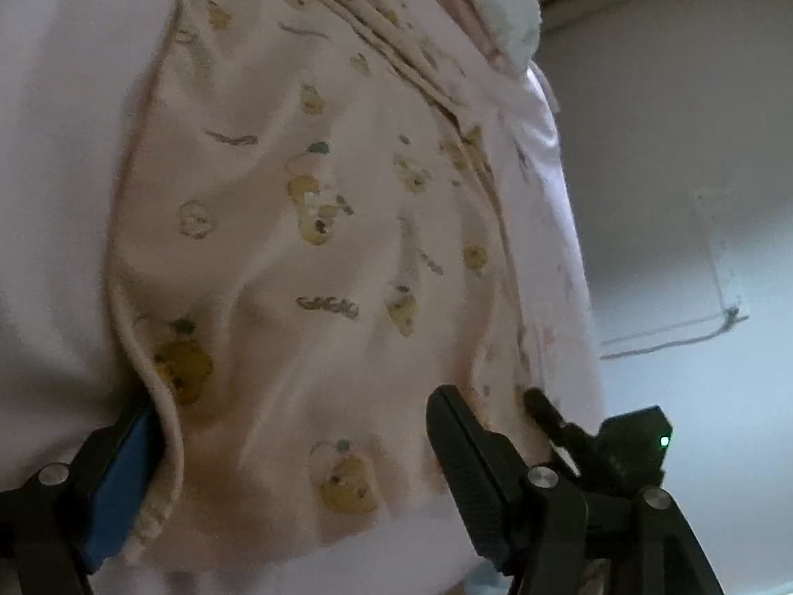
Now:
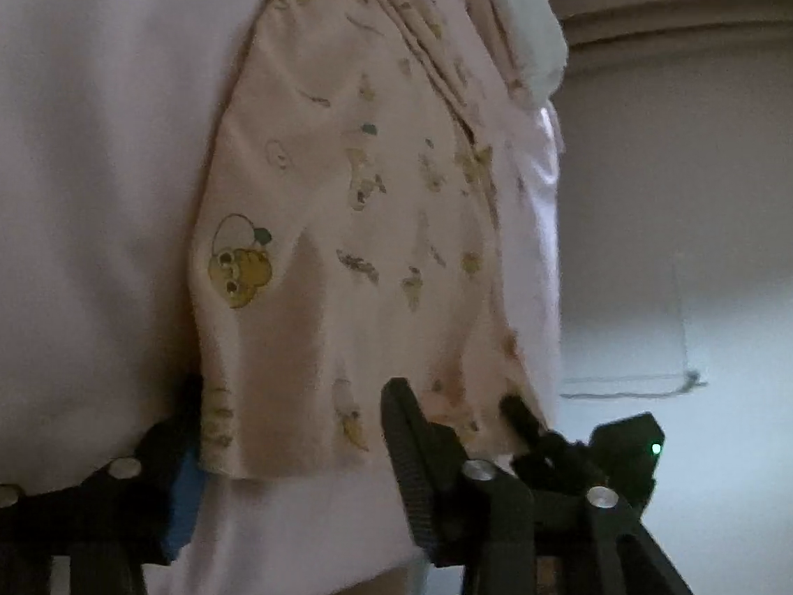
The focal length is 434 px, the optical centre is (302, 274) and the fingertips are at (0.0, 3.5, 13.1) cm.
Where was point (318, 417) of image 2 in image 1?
[293, 494]
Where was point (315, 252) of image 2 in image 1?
[268, 313]
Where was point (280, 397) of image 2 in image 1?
[247, 484]
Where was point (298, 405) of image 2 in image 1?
[267, 488]
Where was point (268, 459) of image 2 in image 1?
[241, 551]
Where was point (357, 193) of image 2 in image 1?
[315, 224]
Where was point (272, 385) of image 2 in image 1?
[234, 475]
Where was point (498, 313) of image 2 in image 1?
[513, 303]
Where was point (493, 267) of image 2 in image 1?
[500, 255]
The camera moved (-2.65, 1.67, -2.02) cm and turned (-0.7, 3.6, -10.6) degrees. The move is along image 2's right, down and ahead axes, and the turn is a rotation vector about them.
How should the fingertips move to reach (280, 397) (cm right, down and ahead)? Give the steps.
In image 1: (247, 484)
Lens distortion: too large to triangulate
Depth ≈ 12.4 cm
Right of the camera = (x - centre x) × depth / focal length = (280 - 302) × 12.4 / 434 = -0.6 cm
Down from the camera = (y - centre y) × depth / focal length = (397 - 274) × 12.4 / 434 = 3.5 cm
From the fingertips = (right, down, depth) - fingertips = (-0.6, 3.5, 12.4) - (0.0, 3.5, 13.1) = (-0.6, 0.0, -0.7) cm
Would the fingertips close on that exact spot? yes
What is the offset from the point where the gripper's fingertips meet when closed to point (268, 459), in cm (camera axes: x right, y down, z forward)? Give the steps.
In image 1: (241, 551)
Lens distortion: too large to triangulate
Depth ≈ 11.7 cm
Right of the camera ≈ -1.0 cm
Down from the camera ≈ 5.3 cm
From the fingertips = (right, down, depth) - fingertips = (-1.0, 5.3, 11.7) - (0.0, 3.5, 13.1) = (-1.0, 1.8, -1.4) cm
Would the fingertips close on that exact spot? maybe
